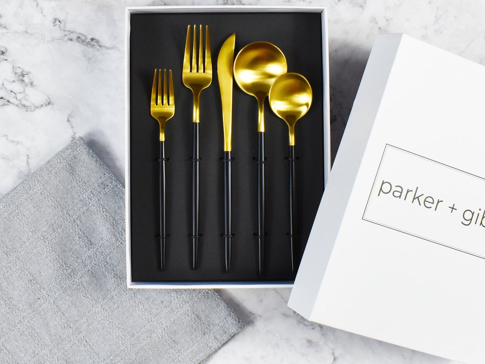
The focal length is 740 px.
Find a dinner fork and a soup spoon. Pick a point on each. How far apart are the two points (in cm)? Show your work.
Dinner fork: at (196, 86), depth ≈ 65.0 cm
Soup spoon: at (259, 84), depth ≈ 65.1 cm
Difference across the image ≈ 5.5 cm
Depth difference = 65.1 − 65.0 = 0.1 cm
Distance = √(difference across the image² + depth difference²) = √(5.5² + 0.1²) = 5.5 cm
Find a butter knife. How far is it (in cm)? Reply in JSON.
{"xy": [227, 139], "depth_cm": 64.6}
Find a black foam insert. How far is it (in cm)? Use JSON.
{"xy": [145, 149], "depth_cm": 65.1}
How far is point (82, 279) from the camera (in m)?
0.67
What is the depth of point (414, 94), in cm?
59.2
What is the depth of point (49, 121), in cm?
69.0
